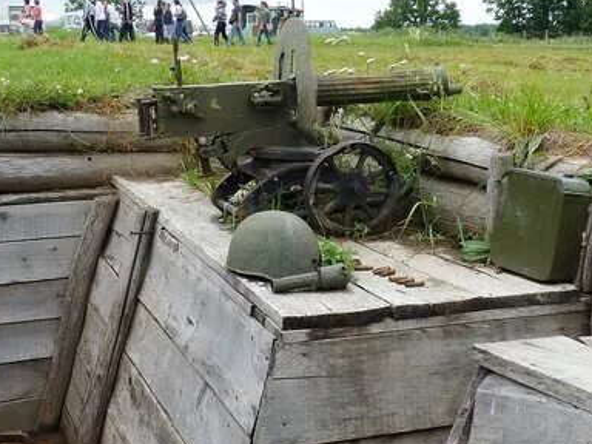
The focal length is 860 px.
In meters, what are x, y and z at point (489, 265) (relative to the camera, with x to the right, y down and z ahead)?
(0.80, 0.18, 3.52)

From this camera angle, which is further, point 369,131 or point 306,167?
point 369,131

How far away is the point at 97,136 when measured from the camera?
5.32m

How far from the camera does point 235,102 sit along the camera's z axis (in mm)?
3910

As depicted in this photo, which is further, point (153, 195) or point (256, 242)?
point (153, 195)

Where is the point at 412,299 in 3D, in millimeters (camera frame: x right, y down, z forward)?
(416, 278, 3053)

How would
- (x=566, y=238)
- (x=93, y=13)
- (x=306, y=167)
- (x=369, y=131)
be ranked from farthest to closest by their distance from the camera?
(x=93, y=13), (x=369, y=131), (x=306, y=167), (x=566, y=238)

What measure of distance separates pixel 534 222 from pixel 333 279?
2.67 feet

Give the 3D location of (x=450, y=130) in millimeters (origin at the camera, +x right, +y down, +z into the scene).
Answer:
(751, -444, 4168)

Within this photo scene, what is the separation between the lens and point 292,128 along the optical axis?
4027mm

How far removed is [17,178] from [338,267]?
2.72m

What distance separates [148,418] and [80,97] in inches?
92.5

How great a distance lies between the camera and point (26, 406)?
5209 millimetres

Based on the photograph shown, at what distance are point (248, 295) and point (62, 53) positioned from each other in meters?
7.21

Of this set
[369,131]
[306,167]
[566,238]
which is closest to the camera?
[566,238]

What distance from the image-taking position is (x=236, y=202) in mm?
3912

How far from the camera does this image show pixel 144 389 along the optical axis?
4.06 m

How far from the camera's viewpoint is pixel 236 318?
3245 millimetres

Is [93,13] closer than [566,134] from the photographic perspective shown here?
No

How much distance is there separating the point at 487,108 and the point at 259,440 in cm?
215

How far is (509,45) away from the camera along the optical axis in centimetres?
1875

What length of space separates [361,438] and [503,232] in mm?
1020

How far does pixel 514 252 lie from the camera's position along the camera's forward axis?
11.1 feet
